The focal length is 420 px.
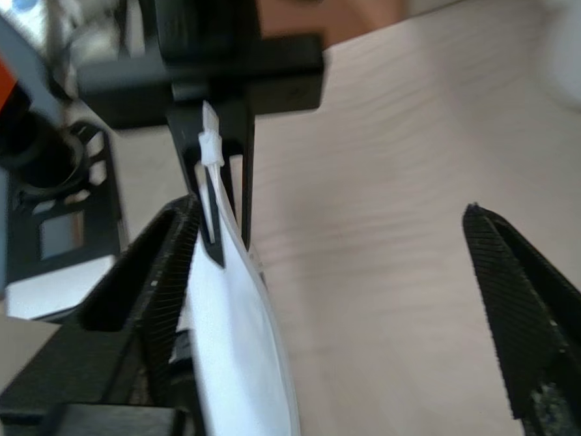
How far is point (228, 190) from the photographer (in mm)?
190

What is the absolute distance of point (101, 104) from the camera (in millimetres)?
195

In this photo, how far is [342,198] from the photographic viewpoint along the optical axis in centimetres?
32.4

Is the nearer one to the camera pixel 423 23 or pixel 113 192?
pixel 423 23

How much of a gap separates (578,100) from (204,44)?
288 mm

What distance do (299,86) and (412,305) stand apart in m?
0.158

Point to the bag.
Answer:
(234, 340)

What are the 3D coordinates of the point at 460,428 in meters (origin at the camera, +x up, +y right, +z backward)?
(-0.119, 0.096, -0.233)

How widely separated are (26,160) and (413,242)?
48.6 centimetres

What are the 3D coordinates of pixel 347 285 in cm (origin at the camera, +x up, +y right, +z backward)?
(-4.6, 3.9, -28.7)

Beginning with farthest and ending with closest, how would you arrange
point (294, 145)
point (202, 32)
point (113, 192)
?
point (113, 192) → point (294, 145) → point (202, 32)

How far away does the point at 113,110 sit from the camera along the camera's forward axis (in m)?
0.201

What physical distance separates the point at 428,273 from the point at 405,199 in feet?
0.204

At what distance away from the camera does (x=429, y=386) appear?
0.246 m

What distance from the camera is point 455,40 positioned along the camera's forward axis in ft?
1.208

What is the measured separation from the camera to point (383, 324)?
269 mm

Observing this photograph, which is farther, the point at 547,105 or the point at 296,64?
the point at 547,105

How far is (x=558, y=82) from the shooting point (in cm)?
32.2
